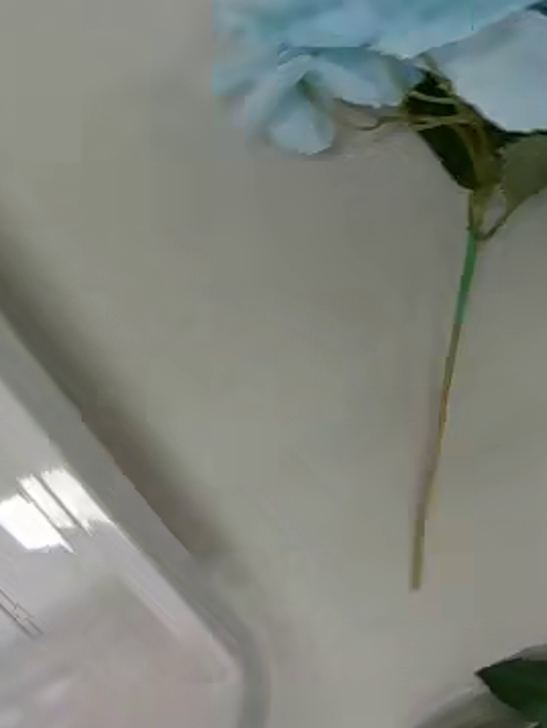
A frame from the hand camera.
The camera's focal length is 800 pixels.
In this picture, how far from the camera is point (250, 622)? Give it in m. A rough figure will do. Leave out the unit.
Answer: 0.35
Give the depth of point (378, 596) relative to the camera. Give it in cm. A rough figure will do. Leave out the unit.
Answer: 36
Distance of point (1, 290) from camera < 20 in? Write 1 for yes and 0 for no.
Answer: 1
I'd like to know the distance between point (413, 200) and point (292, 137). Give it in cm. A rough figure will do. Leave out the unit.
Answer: 5
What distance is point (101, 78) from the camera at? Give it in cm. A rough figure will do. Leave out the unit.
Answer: 25
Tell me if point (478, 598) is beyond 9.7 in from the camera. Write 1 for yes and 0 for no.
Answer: 1
